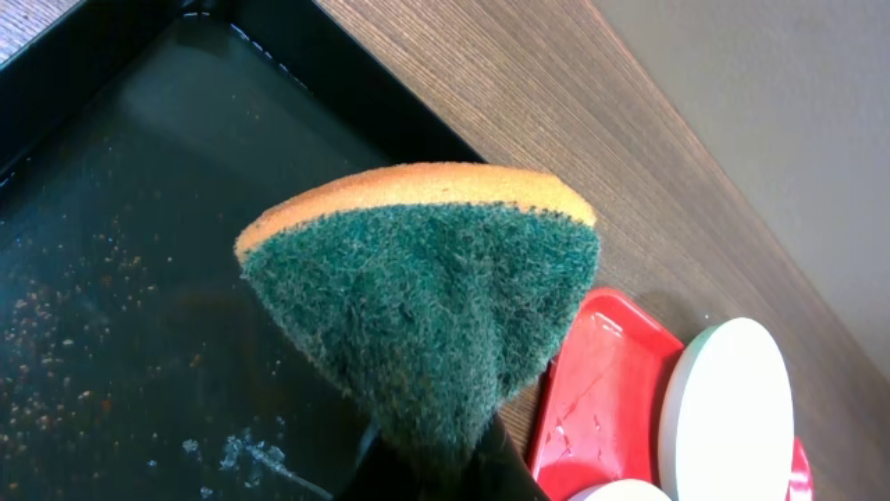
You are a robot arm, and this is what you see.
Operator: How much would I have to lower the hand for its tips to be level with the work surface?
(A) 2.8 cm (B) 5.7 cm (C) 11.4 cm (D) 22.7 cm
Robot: C
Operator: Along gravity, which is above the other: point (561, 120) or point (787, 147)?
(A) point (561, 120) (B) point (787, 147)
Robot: B
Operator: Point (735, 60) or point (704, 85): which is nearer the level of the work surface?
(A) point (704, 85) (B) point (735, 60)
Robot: A
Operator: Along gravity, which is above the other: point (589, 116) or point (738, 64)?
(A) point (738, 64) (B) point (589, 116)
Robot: A
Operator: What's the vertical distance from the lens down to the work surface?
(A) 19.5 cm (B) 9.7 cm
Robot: A
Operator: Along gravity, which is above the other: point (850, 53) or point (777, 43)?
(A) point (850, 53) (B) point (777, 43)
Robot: A
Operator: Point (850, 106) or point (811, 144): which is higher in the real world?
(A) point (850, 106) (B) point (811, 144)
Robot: A
